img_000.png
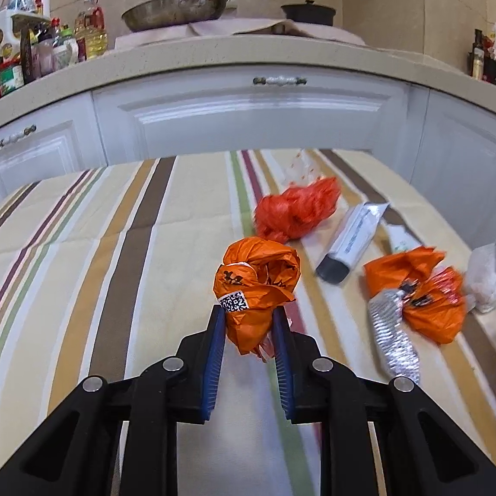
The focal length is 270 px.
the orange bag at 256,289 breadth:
3.2 cm
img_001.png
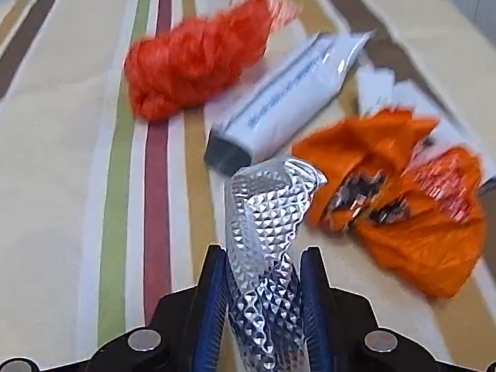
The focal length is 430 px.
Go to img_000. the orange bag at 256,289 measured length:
5.1 cm
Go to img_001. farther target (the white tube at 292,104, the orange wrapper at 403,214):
the white tube
